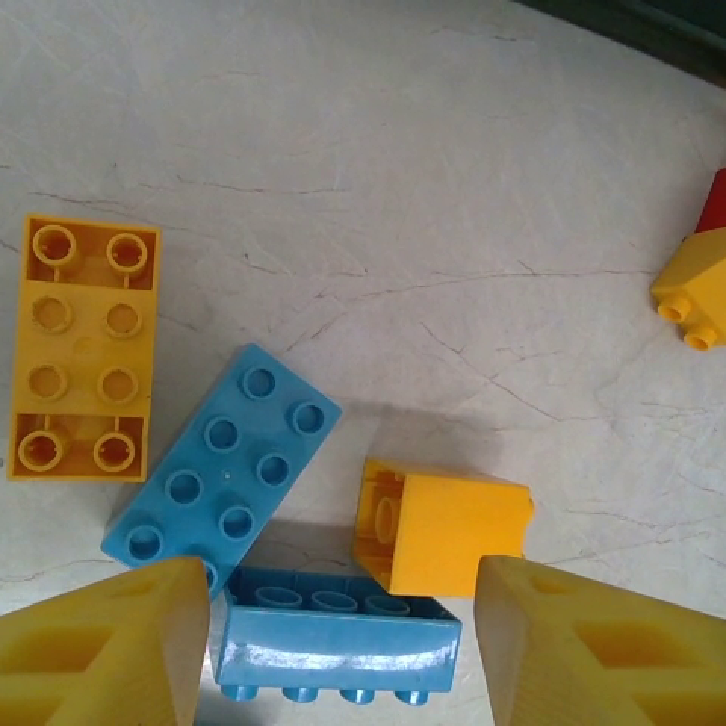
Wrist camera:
[request] Which horizontal direction in the camera image points from the flat blue eight-stud lego at <224, 454> toward the flat orange eight-stud lego at <85, 348>: right or left?
(a) right
(b) left
[reply] (b)
[request] Suppose a straight sweep across the picture passes the flat blue eight-stud lego at <224, 454> and then the small orange lego at <443, 527>. Does it end on the left or right side?
(a) left
(b) right
[reply] (b)
[request] Would moving the flat orange eight-stud lego at <85, 348> rightward in the camera view bring it horizontally closer to the small orange lego at <443, 527>?
(a) yes
(b) no
[reply] (a)
[request] If you rotated this photo by 180 degrees, would the flat orange eight-stud lego at <85, 348> be the lower of the two, compared with the small orange lego at <443, 527>?
(a) yes
(b) no
[reply] (a)
